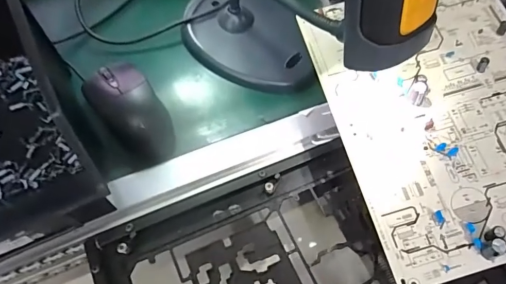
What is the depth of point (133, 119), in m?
0.355
